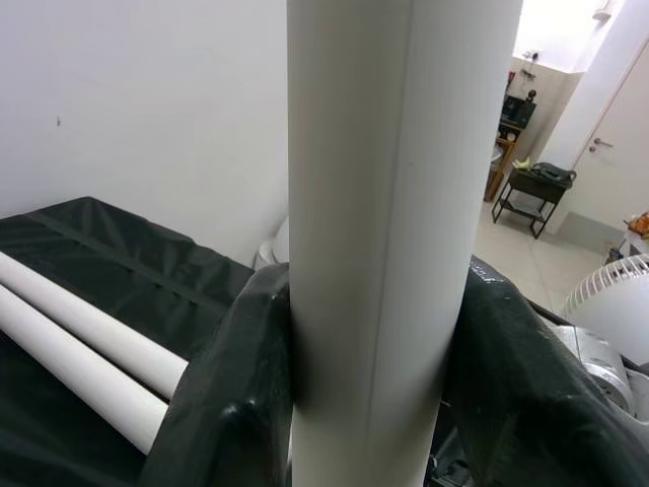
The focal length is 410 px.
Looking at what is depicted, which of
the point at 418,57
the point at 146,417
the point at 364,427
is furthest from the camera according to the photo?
the point at 146,417

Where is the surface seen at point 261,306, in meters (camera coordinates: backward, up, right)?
(-0.070, -0.010, -0.011)

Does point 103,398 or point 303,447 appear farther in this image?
point 103,398

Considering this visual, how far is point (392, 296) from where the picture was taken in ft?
0.21

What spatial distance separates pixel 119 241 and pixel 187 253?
9.6cm

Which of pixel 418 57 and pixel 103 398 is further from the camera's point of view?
pixel 103 398

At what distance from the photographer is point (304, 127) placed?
6.2cm

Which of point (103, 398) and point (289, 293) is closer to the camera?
point (289, 293)

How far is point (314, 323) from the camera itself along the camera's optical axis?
6.9cm

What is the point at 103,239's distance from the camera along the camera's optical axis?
1.944ft

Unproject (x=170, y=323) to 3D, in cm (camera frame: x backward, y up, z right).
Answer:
(-49.4, -9.4, -18.9)

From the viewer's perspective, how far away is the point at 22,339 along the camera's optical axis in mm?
364

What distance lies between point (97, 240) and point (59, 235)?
5.5cm

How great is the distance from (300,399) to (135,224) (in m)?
0.64

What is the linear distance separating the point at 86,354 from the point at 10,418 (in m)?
0.07

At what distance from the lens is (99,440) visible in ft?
1.06

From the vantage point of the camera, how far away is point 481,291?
0.07 m

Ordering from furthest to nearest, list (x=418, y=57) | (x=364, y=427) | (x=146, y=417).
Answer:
(x=146, y=417) → (x=364, y=427) → (x=418, y=57)

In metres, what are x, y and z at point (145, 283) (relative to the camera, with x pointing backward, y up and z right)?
(-0.546, -0.051, -0.243)

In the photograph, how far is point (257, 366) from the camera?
0.06 meters

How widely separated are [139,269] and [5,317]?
197 millimetres

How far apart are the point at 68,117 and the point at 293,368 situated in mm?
647

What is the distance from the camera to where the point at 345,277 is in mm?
64
